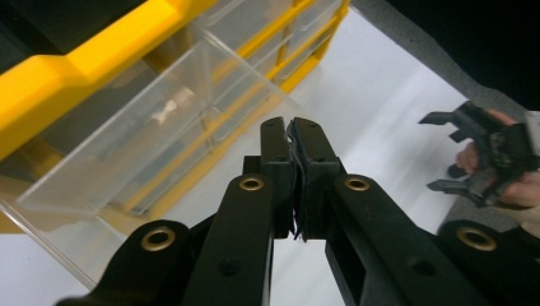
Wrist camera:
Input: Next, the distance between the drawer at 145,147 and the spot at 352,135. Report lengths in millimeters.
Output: 361 mm
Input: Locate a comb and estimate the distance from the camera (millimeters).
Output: not in this picture
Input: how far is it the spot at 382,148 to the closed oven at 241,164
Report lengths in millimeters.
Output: not found
